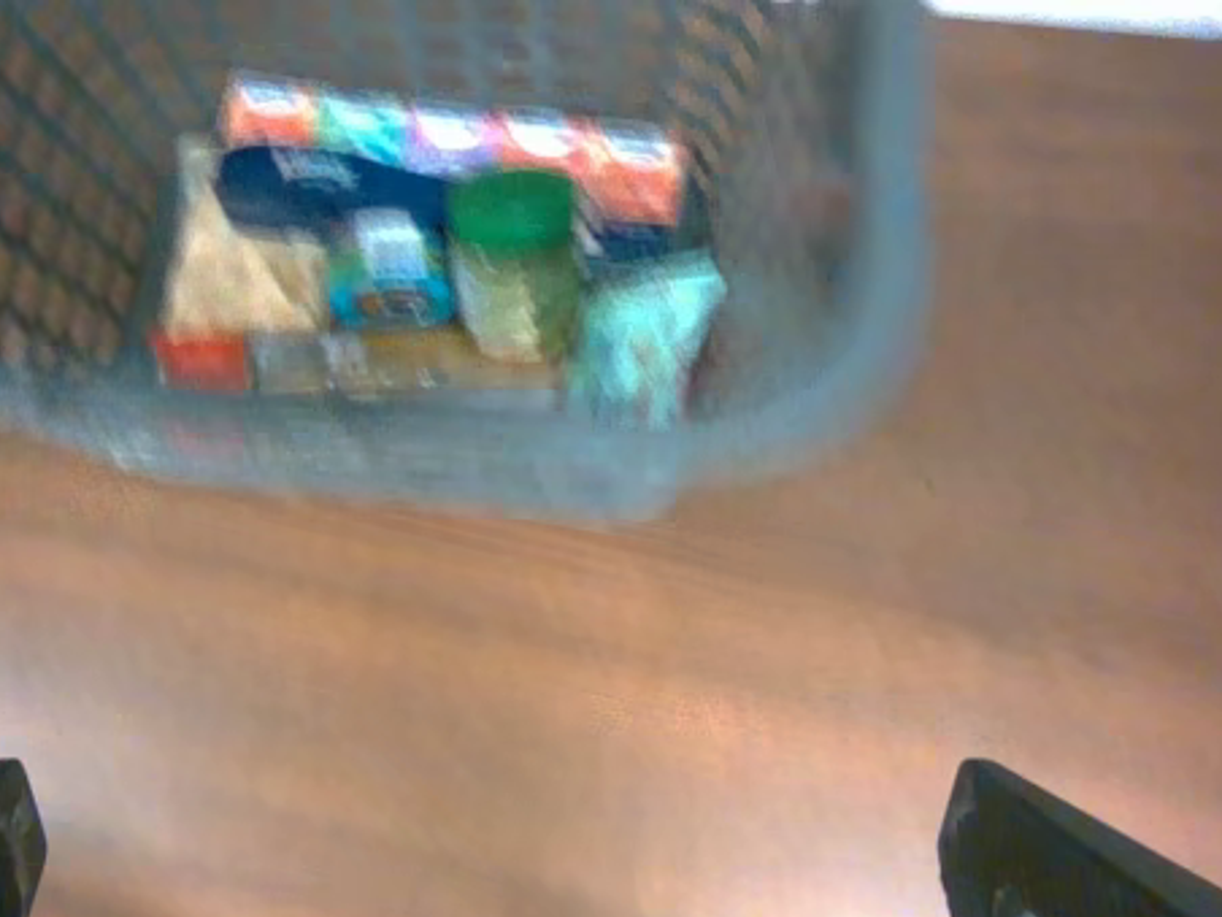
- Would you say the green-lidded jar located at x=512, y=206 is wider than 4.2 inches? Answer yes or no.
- No.
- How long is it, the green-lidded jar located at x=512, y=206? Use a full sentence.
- The span of the green-lidded jar located at x=512, y=206 along its longest direction is 3.9 inches.
